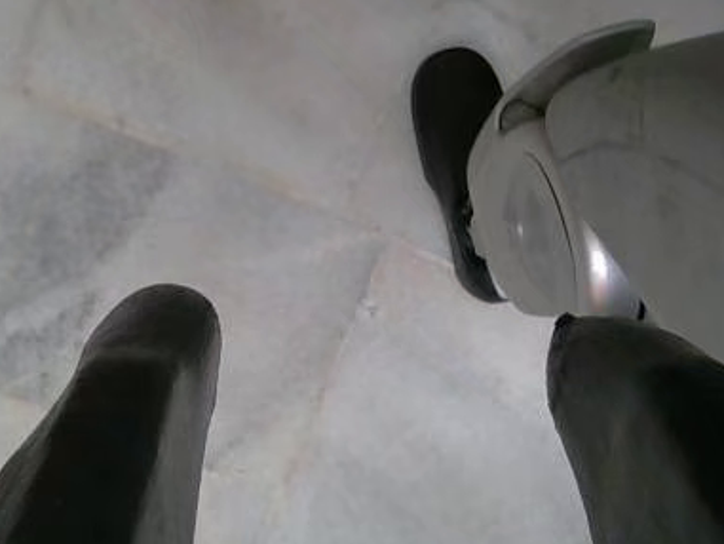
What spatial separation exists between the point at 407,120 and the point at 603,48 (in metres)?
0.363

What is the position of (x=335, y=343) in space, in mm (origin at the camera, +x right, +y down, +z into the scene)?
(-22, 58, 632)

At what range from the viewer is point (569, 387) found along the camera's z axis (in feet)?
0.335

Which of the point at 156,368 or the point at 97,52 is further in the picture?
the point at 97,52

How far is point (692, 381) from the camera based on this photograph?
79 mm

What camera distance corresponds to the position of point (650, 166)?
16.2cm

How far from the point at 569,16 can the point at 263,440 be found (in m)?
0.411

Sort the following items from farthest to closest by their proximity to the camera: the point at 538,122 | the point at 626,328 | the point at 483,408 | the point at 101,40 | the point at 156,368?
the point at 483,408 > the point at 101,40 > the point at 538,122 > the point at 626,328 > the point at 156,368

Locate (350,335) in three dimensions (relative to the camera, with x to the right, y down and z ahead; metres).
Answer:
(-0.010, 0.051, 0.630)

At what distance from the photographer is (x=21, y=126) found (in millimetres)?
586

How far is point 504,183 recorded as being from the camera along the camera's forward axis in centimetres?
27.4

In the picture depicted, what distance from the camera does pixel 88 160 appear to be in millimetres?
593

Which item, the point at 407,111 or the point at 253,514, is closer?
the point at 407,111

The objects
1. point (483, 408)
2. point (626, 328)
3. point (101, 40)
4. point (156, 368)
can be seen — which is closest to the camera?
point (156, 368)

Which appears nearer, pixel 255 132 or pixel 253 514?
pixel 255 132

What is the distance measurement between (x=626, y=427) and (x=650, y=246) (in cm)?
9.5

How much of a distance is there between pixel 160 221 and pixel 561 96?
0.445 metres

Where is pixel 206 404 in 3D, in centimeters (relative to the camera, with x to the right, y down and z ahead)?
(-2.0, 1.7, 9.7)

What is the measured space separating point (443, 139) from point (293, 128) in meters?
0.115

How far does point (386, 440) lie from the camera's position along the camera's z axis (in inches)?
25.67

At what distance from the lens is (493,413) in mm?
647

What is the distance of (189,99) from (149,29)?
60mm

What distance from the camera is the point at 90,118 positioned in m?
0.585
